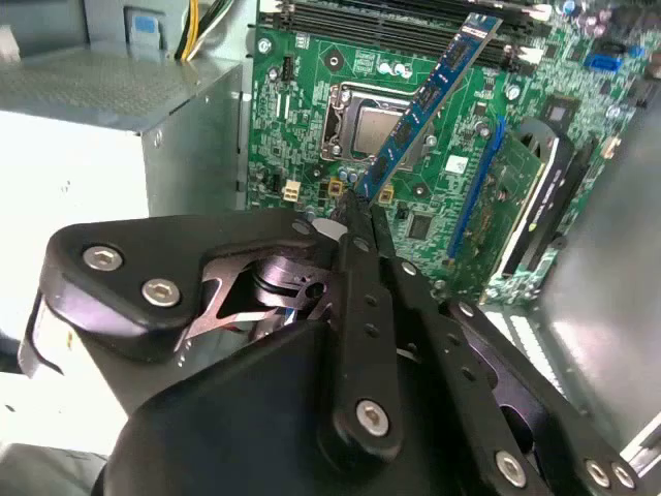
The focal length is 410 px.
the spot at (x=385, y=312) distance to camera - 0.094m
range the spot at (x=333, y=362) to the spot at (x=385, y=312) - 0.024m
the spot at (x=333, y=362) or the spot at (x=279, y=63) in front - the spot at (x=333, y=362)
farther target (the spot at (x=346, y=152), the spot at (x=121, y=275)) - the spot at (x=346, y=152)
